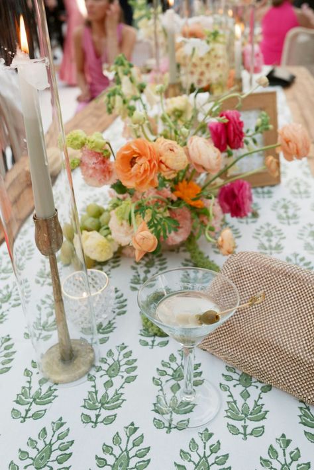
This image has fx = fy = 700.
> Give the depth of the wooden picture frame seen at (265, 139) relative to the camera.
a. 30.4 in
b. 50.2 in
b. 50.2 in
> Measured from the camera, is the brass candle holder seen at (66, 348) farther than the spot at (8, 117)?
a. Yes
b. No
a. Yes
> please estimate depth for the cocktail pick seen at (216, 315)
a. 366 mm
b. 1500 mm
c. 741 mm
c. 741 mm
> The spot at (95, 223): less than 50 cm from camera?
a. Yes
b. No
b. No
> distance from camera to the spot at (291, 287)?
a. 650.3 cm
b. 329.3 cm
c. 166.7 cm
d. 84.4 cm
d. 84.4 cm
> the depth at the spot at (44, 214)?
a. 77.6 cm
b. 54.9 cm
a. 77.6 cm
